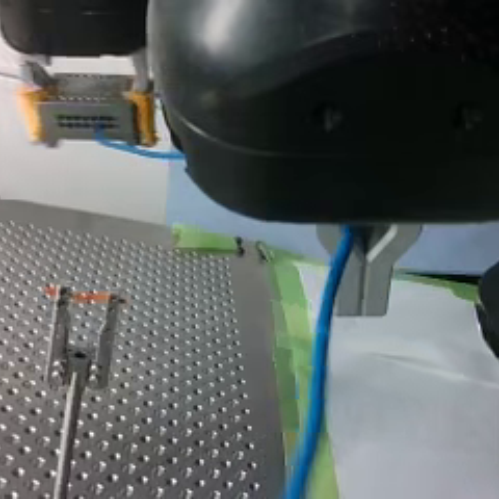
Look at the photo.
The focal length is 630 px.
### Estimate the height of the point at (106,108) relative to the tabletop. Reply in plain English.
Its height is 25.4 centimetres.

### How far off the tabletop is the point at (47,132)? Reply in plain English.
Its height is 23.5 centimetres.

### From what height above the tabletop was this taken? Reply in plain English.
The camera is at 34.5 centimetres.

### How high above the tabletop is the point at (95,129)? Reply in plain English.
It's 24.2 centimetres up.

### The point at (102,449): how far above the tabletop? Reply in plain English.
It's 0.0 centimetres up.

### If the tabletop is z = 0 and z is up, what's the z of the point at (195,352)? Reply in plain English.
Its height is 0.0 centimetres.

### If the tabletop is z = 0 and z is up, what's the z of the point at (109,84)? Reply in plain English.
It's 26.3 centimetres up.

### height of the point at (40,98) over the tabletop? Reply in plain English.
It's 25.1 centimetres up.

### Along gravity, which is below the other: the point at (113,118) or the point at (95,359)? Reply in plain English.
It's the point at (95,359).

